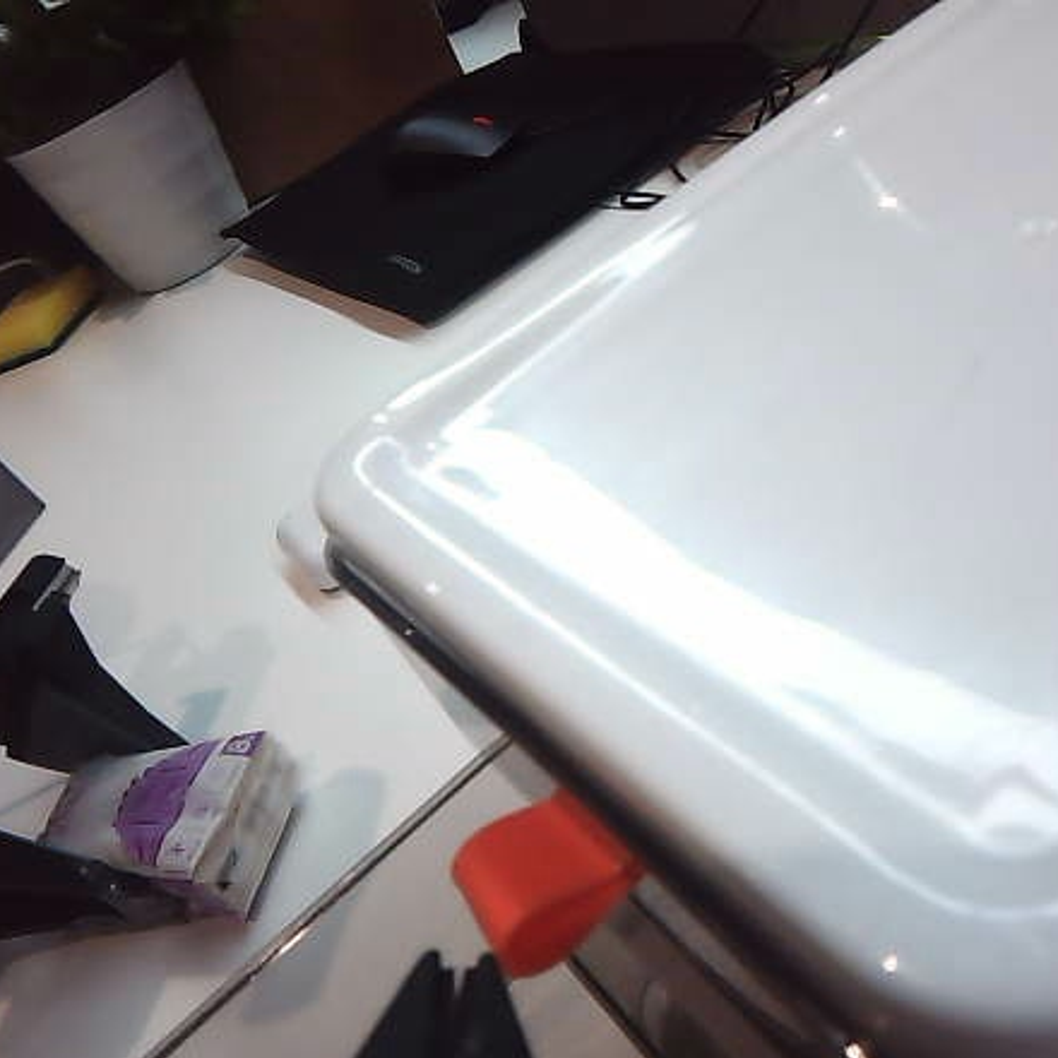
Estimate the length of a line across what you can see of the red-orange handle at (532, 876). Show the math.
Real size ≈ 1.8 cm
Edges: (483, 827), (590, 934)
Size in pixels = √((590 - 483)² + (934 - 827)²) = 151 px
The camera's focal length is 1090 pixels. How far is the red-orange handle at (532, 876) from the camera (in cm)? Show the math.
Distance = focal length × real size / size in pixels = 1090 × 1.8 / 151 = 13.0 cm
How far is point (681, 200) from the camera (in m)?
0.176
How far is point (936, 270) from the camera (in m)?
0.133
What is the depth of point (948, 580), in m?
0.094
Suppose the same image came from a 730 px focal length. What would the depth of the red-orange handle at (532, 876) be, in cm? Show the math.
Distance = focal length × real size / size in pixels = 730 × 1.8 / 151 = 8.7 cm
